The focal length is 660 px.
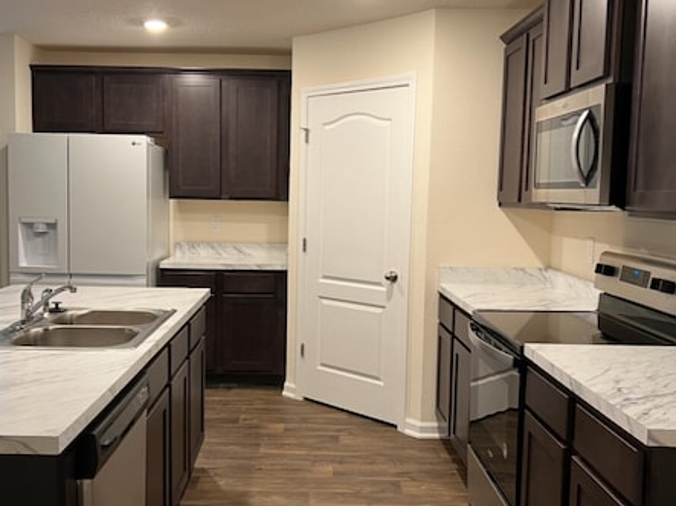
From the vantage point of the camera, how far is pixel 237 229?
5136 mm

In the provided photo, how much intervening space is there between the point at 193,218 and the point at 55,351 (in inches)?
128

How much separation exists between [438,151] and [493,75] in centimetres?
52

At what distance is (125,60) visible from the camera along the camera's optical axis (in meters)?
4.91

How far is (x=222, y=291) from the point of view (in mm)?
4671

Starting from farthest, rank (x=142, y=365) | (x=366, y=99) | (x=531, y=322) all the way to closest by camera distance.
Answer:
(x=366, y=99) → (x=531, y=322) → (x=142, y=365)

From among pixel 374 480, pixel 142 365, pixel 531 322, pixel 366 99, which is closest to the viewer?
pixel 142 365

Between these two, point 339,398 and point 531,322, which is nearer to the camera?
point 531,322

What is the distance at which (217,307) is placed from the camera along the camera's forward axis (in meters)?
4.69

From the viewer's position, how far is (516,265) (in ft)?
12.8

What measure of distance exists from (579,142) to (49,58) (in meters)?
4.03

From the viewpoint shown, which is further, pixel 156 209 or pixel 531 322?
pixel 156 209

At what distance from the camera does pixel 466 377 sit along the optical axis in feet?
10.3

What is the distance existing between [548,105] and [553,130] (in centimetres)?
12

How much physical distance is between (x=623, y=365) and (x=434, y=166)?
201 cm

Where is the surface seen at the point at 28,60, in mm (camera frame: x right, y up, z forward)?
(-2230, 1391, 4639)

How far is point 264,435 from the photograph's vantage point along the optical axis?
12.5 ft

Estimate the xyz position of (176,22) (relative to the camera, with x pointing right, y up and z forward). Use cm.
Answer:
(-101, 144, 409)

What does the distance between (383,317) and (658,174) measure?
2.17 m

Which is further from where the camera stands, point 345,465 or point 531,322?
point 345,465

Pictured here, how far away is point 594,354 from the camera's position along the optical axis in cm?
211

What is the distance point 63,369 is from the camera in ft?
5.69

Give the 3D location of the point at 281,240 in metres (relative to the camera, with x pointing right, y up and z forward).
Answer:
(-0.44, 0.10, 5.15)
